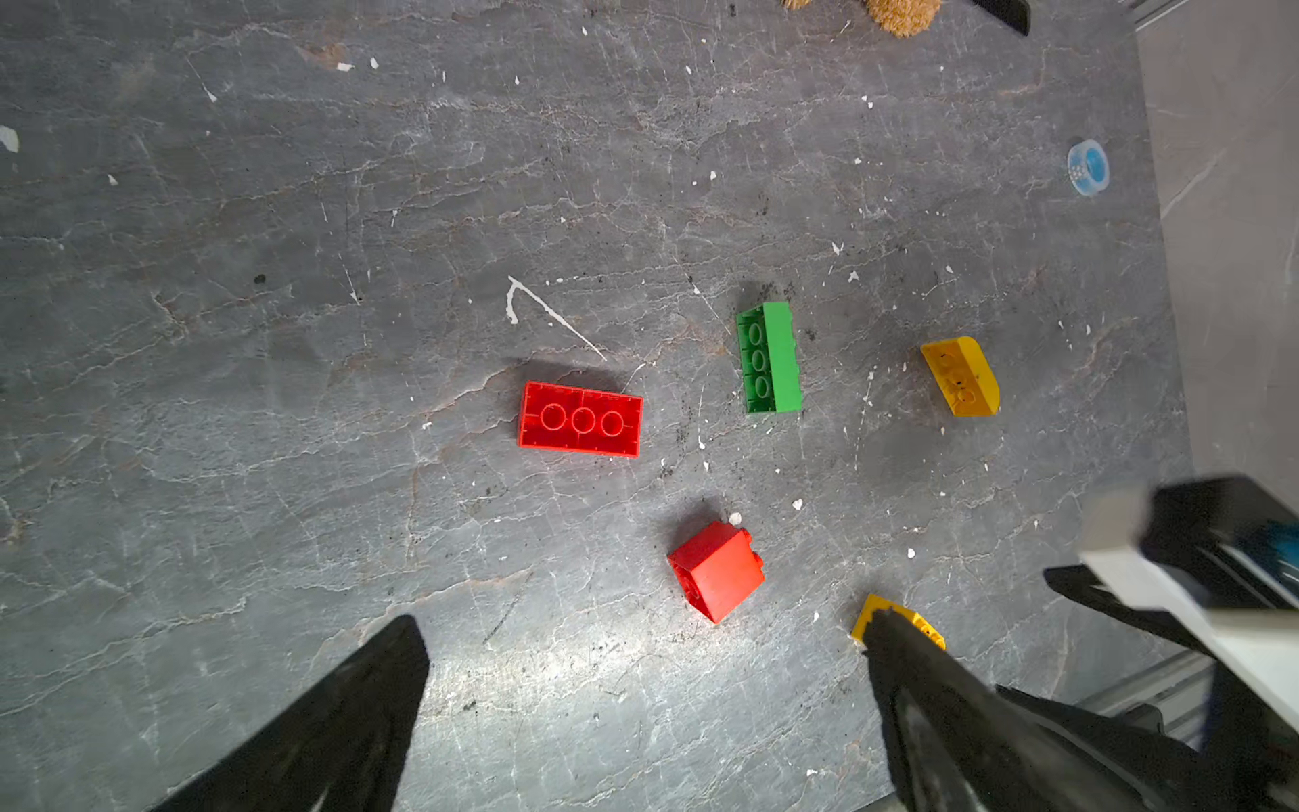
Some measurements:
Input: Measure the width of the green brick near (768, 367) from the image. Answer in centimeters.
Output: roughly 3.6 cm
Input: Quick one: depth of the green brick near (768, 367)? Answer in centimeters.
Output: roughly 28.4 cm
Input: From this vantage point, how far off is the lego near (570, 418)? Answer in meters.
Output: roughly 0.237 m
